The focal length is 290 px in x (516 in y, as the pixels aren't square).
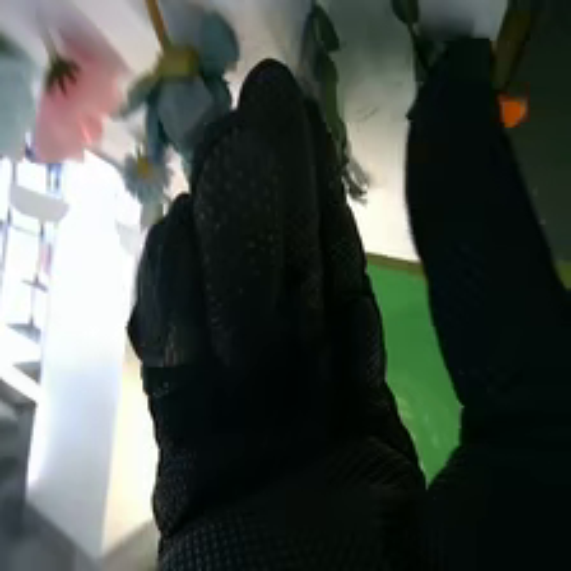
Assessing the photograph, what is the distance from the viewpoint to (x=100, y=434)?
270.3 centimetres

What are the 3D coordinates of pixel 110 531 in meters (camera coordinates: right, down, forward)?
(-1.677, 1.321, 2.697)

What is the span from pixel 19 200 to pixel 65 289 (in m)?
0.938

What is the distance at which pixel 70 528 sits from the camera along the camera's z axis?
2.708 meters

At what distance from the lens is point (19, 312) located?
12.467 feet

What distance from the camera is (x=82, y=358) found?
2801 mm

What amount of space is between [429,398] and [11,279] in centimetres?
492.1

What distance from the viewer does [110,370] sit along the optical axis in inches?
107.29

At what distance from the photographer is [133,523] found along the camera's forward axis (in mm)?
2925

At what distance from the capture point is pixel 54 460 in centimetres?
280.4

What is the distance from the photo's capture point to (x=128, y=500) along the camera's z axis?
2.858 meters

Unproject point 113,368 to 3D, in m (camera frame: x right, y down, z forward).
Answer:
(-1.663, 0.455, 2.721)

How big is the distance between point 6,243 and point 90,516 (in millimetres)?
2499

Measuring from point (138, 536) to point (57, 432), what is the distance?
0.994 meters

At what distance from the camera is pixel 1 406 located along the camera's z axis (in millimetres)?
3743

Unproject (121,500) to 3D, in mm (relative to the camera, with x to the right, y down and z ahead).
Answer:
(-1625, 1191, 2777)

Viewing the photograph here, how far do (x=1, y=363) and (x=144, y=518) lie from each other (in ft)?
8.298

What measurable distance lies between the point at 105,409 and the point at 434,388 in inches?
113.11
